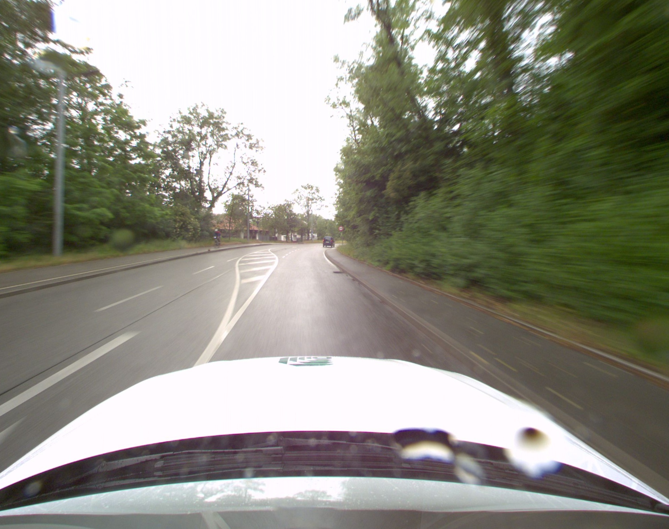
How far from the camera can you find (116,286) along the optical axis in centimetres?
891

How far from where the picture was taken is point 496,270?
6.56 meters

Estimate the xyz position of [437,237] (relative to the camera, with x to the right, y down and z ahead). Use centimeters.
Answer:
(273, -74, 911)

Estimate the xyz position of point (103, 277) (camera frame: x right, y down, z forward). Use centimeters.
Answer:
(-807, 46, 1060)

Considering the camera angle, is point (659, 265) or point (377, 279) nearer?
point (659, 265)

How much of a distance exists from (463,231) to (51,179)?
1804cm

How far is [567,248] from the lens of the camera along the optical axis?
525cm

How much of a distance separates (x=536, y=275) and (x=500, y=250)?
3.72 feet

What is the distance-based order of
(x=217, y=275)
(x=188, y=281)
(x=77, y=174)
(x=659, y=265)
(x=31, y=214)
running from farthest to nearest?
1. (x=77, y=174)
2. (x=31, y=214)
3. (x=217, y=275)
4. (x=188, y=281)
5. (x=659, y=265)

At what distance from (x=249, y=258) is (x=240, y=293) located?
12.1m

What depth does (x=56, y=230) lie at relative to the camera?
15.5 metres

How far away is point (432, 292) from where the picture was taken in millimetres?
8093

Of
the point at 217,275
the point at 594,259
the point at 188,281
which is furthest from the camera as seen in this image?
the point at 217,275

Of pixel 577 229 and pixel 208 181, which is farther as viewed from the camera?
pixel 208 181

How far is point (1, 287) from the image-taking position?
7501 mm

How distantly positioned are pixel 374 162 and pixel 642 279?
14.1 m

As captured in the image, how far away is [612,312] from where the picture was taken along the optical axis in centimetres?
429

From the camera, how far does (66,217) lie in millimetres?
14225

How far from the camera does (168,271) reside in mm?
12563

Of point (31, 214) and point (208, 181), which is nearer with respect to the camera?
point (31, 214)

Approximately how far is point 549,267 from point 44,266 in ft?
52.8

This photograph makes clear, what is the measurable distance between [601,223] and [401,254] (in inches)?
228

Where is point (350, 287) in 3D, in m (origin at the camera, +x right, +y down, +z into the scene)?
(0.41, 0.65, 9.77)
